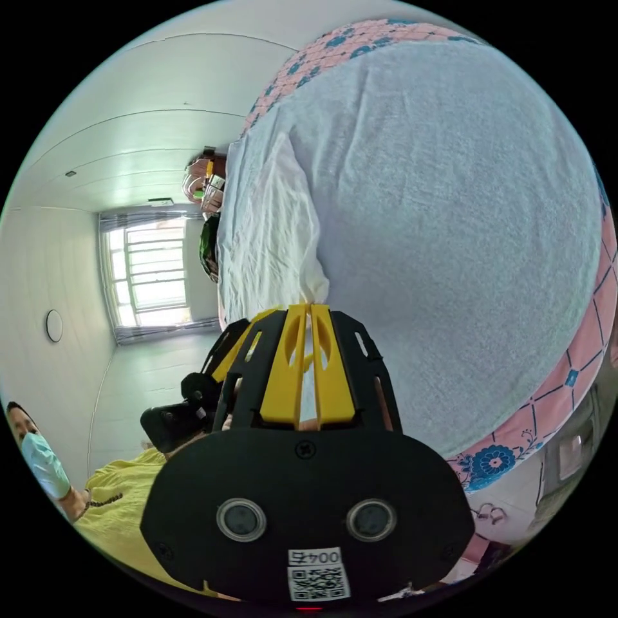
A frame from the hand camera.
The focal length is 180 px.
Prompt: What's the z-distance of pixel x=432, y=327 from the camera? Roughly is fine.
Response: Roughly 6 inches from the viewpoint.

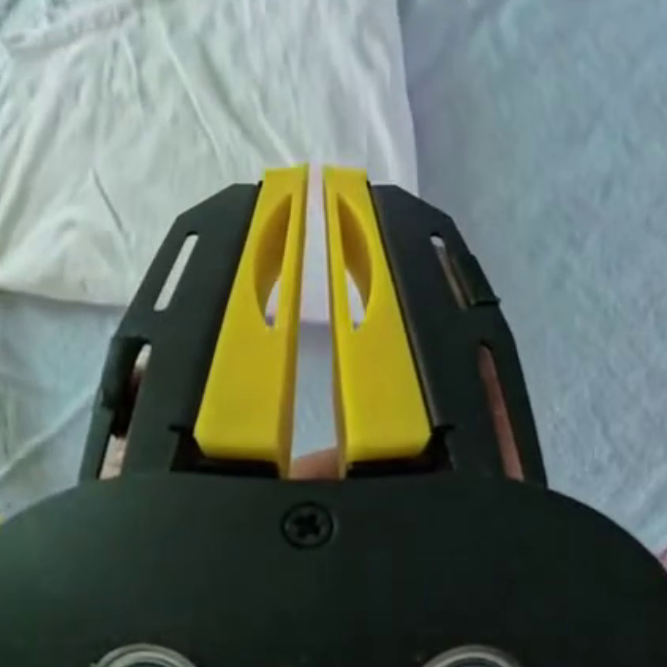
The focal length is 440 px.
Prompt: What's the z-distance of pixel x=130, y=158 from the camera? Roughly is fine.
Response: Roughly 14 inches from the viewpoint.

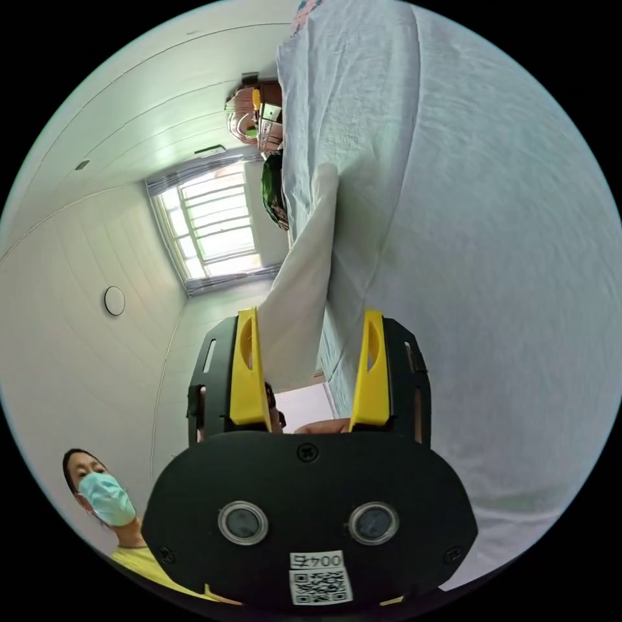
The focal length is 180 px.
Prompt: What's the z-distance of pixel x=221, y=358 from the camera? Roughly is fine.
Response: Roughly 3 inches from the viewpoint.

